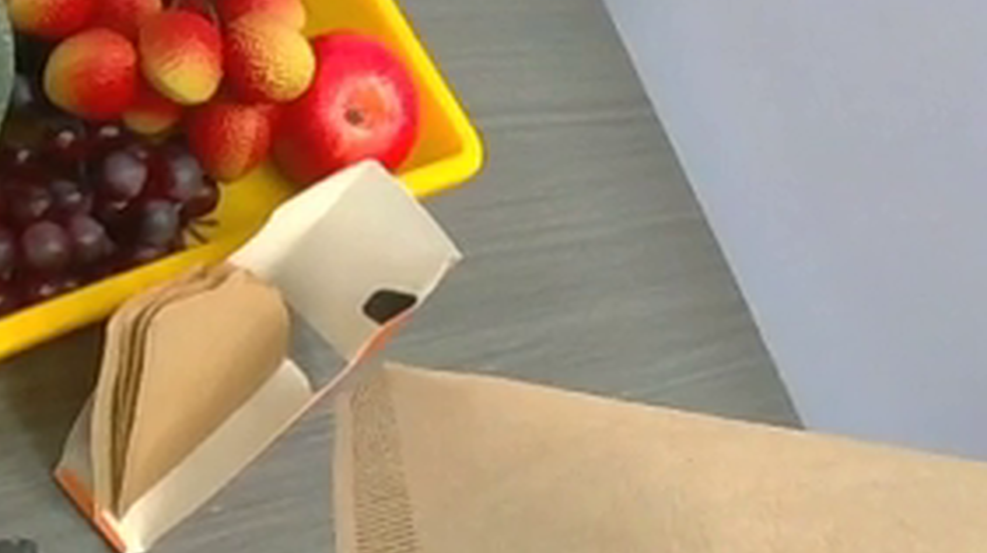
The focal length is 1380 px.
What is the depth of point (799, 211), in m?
0.859
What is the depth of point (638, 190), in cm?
84.8
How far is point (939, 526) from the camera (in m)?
0.115
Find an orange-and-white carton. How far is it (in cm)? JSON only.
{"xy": [267, 337], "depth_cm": 60.1}
